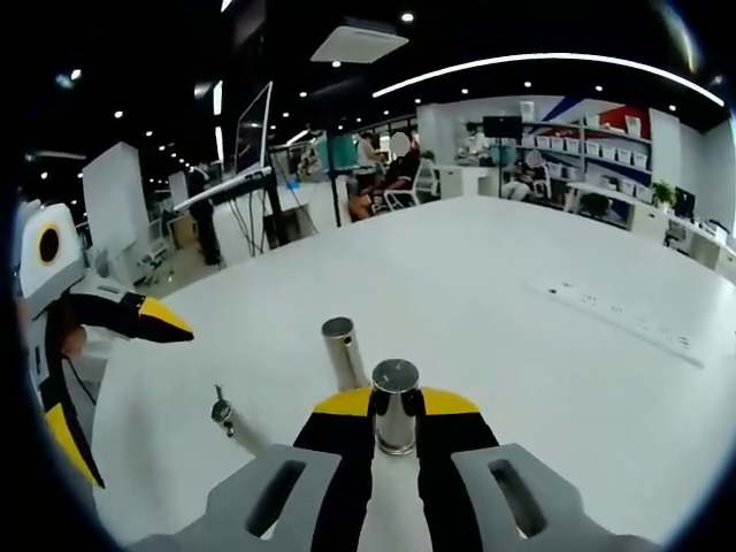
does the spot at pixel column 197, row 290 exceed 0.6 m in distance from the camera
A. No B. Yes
A

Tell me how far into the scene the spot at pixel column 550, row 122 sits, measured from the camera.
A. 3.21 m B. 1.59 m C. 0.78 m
A

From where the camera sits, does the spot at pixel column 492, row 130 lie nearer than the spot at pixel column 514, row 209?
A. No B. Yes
A

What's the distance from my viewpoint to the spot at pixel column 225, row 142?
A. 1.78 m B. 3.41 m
B

